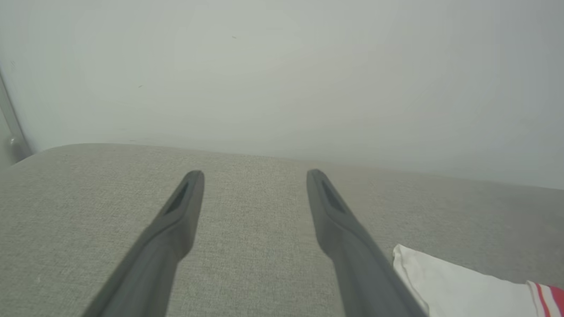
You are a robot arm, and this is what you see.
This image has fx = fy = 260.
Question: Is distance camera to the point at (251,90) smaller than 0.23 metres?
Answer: No.

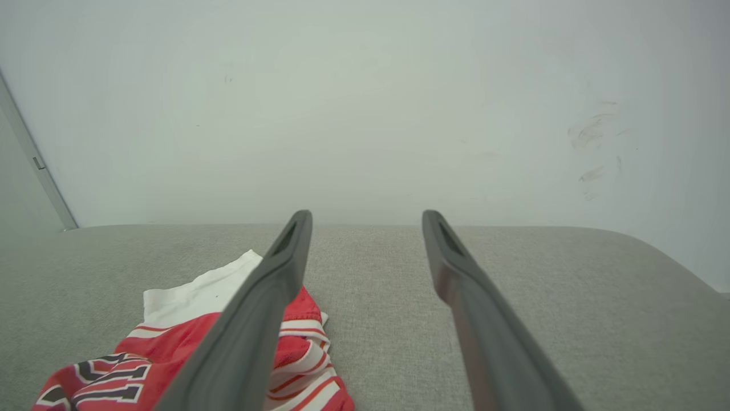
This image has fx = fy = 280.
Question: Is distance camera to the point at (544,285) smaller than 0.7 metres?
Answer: Yes.

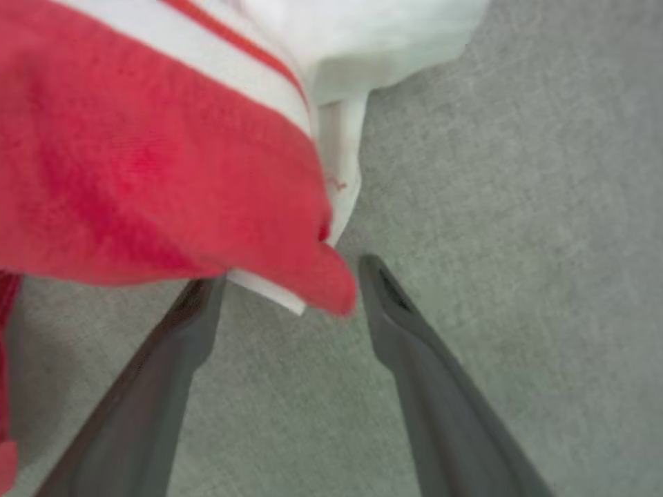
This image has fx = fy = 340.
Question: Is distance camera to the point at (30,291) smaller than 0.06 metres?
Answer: No.

